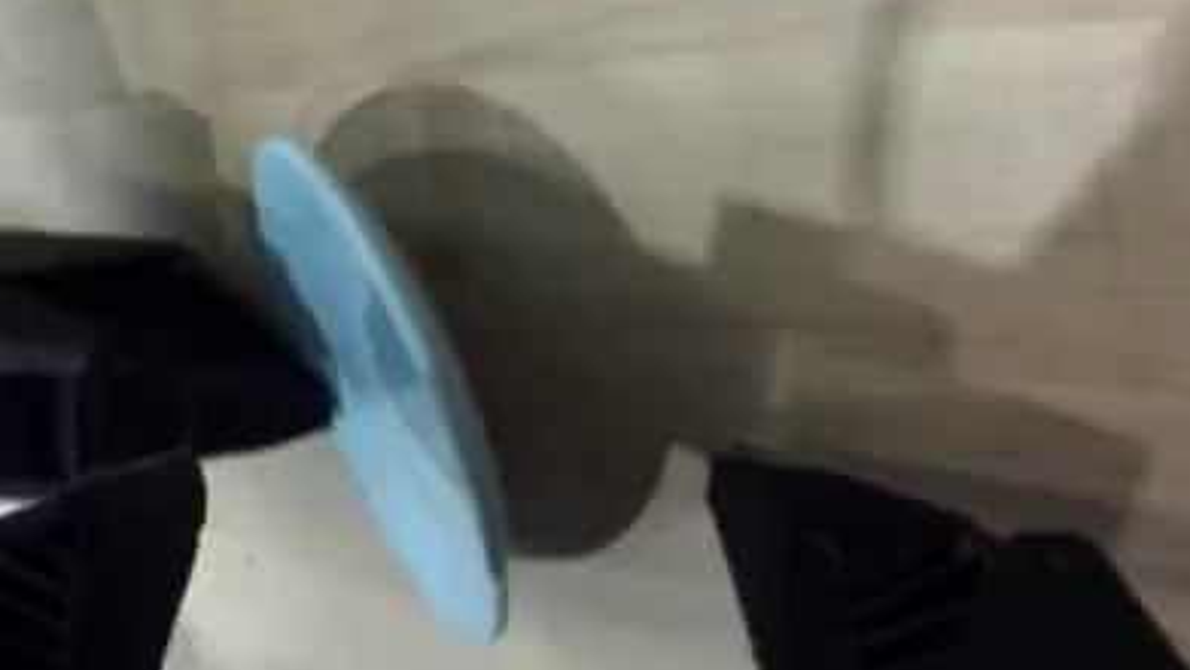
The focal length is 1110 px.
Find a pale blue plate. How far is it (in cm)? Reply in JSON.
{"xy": [363, 324], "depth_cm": 24.4}
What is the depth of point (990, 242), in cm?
17.7
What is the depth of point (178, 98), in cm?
28.8
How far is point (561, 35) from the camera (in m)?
0.210
